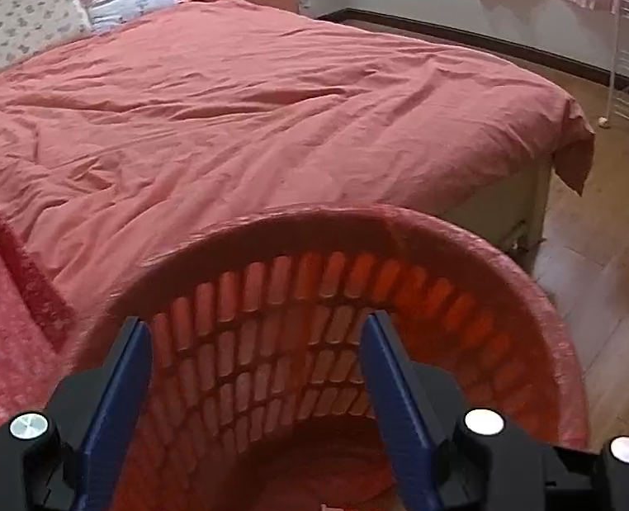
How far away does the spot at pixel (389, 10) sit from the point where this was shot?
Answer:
Approximately 275.6cm.
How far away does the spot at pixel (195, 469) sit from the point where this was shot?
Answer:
Approximately 36.7cm.
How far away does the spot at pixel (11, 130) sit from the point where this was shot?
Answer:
Approximately 117.1cm.
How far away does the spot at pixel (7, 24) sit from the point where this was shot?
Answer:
Approximately 162.1cm.
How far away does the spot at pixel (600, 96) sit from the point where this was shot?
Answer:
Approximately 189.4cm.
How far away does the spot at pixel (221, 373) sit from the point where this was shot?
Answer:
Approximately 37.5cm.
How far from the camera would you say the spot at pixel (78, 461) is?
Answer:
The spot at pixel (78, 461) sits about 7.1cm away.
